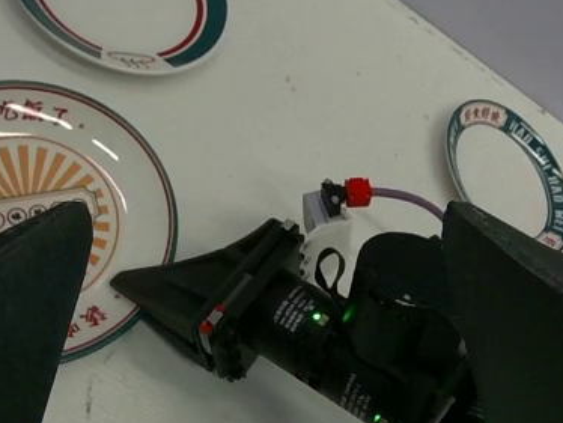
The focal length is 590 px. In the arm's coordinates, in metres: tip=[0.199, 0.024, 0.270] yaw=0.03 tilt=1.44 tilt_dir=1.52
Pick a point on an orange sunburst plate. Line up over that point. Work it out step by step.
Orange sunburst plate: pixel (15, 188)
Going straight down, the gripper lands at: (60, 379)
Offset right in the picture: about -0.052 m
Offset up in the picture: about 0.121 m
Picture right, in the arm's axes = (cos(yaw), sin(yaw)) = (cos(0.03), sin(0.03)) = (1.000, 0.030)
Picture up, in the arm's axes = (-sin(yaw), cos(yaw)) = (-0.030, 1.000)
Move = offset right * picture right + offset up * picture up = -0.052 * (1.000, 0.030) + 0.121 * (-0.030, 1.000) = (-0.056, 0.119) m
Target = tip + move = (0.199, 0.024) + (-0.056, 0.119) = (0.143, 0.143) m
Length of the move = sqrt((-0.056)^2 + 0.119^2) = 0.132 m
Already lined up (within 0.02 m)? 0.132 >= 0.02, so no
